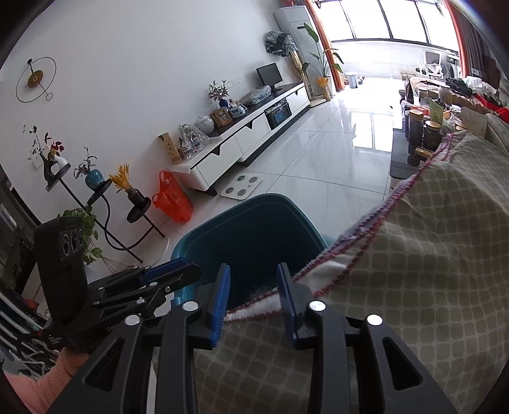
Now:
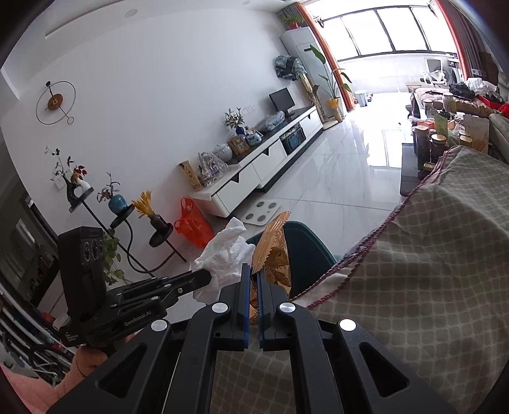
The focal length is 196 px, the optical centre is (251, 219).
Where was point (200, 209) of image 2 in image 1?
[179, 183]
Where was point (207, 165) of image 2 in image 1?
[188, 137]
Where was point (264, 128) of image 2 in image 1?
[249, 102]
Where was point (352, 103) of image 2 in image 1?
[342, 83]
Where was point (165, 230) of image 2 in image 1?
[142, 205]
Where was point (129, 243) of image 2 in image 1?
[107, 219]
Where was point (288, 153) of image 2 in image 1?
[272, 128]
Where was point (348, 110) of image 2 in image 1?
[338, 90]
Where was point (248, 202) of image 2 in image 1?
[228, 175]
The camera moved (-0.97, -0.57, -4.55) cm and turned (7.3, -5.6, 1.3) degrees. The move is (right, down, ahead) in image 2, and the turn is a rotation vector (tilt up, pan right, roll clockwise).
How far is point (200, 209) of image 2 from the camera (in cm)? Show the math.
Same point in image 1: (179, 183)
Lens distortion: small
With the camera's turn undone = (179, 183) rotated by (-7.3, 5.6, -1.3) degrees = (200, 210)
Parallax in y = 210 - 209 = 1 px, too small to triangulate
Estimated depth: about 171.1 cm
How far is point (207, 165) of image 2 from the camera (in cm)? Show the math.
Same point in image 1: (188, 137)
Lens distortion: too large to triangulate
Estimated depth: about 163.2 cm
